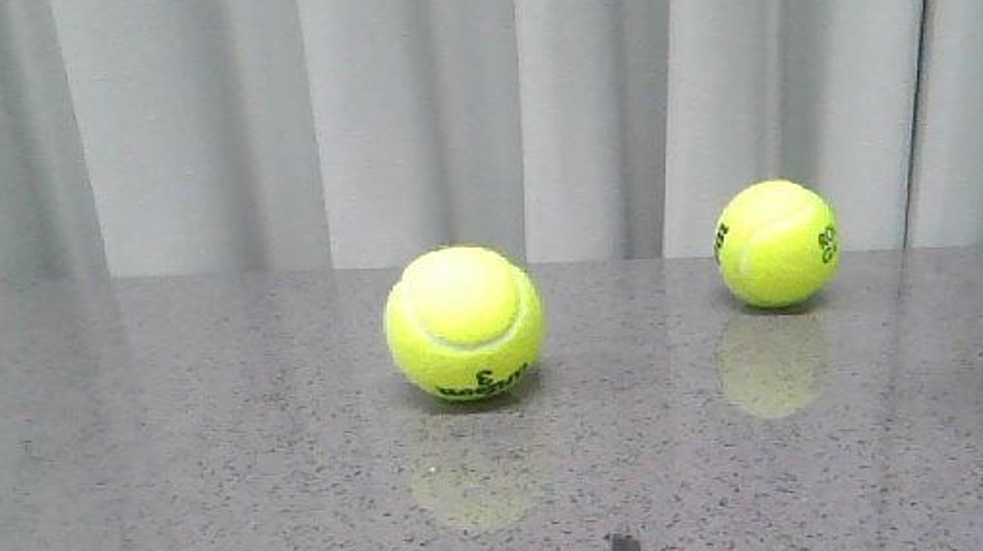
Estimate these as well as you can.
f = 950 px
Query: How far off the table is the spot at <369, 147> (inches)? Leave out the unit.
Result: 3.5
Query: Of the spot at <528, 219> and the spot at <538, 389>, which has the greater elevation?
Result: spot at <528, 219>
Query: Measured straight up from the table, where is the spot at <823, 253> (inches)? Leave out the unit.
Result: 1.4
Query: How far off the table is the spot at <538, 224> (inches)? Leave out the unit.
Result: 1.2
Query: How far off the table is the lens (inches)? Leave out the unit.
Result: 6.4
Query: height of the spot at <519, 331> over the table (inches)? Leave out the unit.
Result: 1.4
